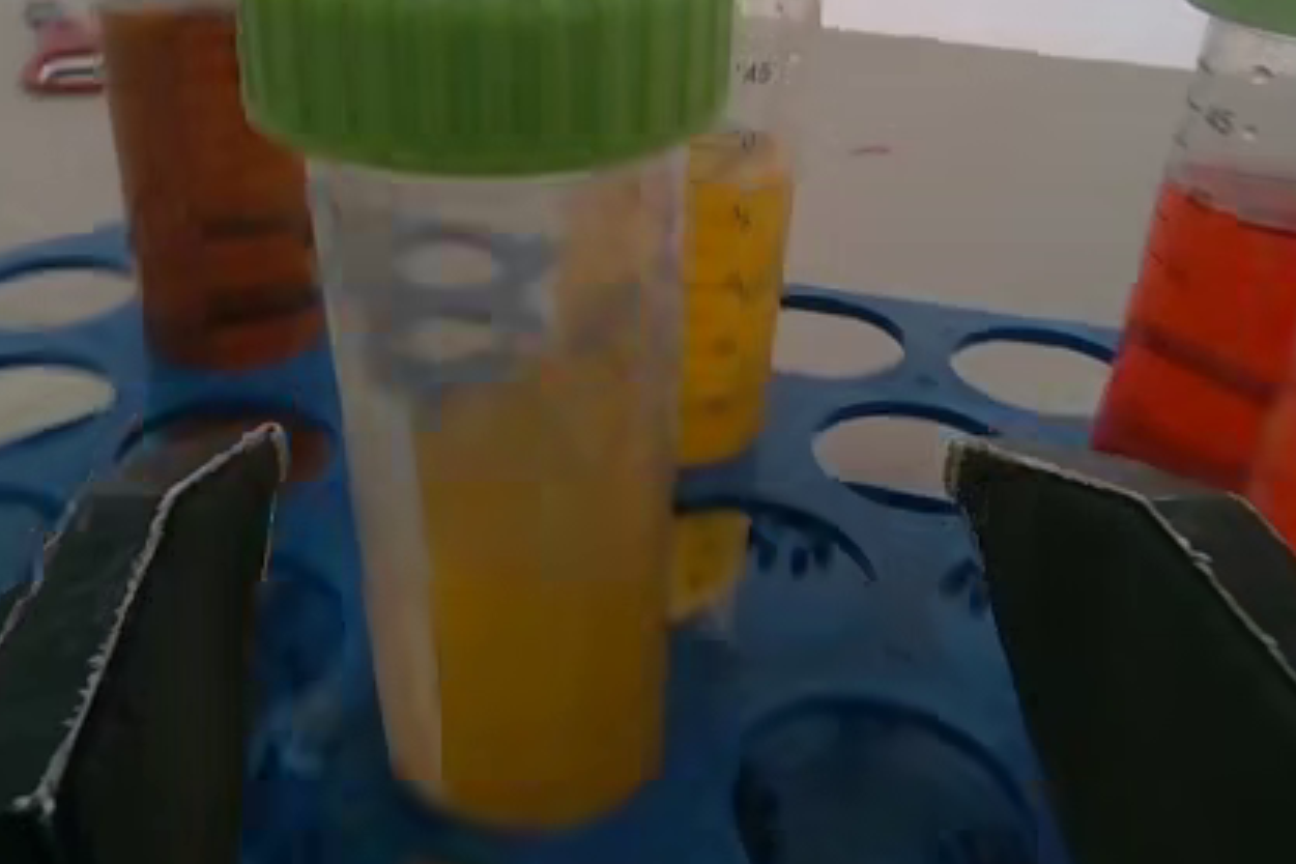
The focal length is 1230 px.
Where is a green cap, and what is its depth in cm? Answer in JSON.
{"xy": [455, 29], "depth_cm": 7.7}
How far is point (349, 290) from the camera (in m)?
0.094
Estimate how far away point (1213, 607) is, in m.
0.069
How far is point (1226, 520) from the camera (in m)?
0.075
